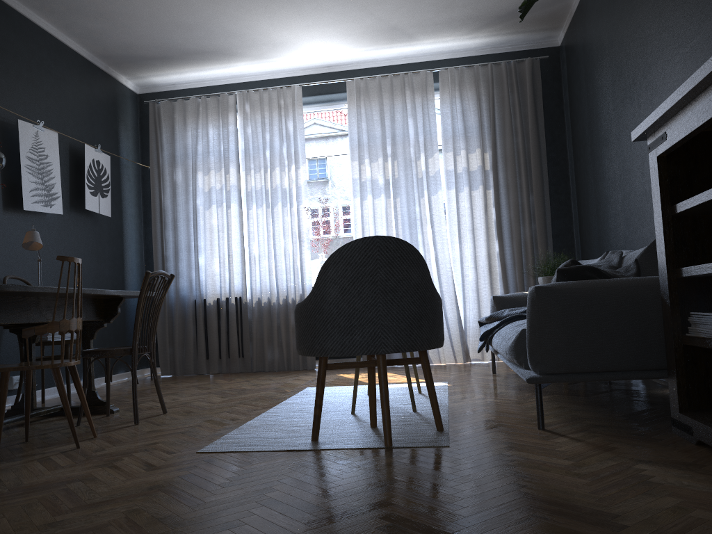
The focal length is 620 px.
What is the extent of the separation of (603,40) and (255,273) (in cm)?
359

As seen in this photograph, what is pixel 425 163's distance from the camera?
228 inches

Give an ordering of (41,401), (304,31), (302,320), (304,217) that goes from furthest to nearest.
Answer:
(304,217), (304,31), (41,401), (302,320)

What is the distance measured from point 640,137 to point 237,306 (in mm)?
4408

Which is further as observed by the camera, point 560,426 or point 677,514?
point 560,426

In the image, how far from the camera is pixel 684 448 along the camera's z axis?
6.84 feet

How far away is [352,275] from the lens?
237 centimetres

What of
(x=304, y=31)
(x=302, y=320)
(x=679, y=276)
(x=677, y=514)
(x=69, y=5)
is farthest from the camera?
(x=304, y=31)

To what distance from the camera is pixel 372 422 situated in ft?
9.08

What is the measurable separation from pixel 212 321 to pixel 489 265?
2.72 metres

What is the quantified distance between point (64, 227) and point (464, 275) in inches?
137

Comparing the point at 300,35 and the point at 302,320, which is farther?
the point at 300,35

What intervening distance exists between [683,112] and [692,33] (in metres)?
1.20

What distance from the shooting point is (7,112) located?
177 inches

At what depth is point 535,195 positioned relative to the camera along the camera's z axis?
5.64 meters

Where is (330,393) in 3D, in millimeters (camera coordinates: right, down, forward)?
(-166, 762, 4038)

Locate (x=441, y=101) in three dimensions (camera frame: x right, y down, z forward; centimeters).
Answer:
(82, -166, 586)

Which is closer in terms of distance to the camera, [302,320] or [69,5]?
[302,320]

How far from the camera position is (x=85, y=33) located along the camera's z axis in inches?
204

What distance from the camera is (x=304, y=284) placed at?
19.4 feet

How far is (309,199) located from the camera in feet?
21.0

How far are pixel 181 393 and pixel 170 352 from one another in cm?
172

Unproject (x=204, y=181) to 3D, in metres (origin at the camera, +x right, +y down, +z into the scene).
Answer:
(-1.51, -0.95, 6.14)
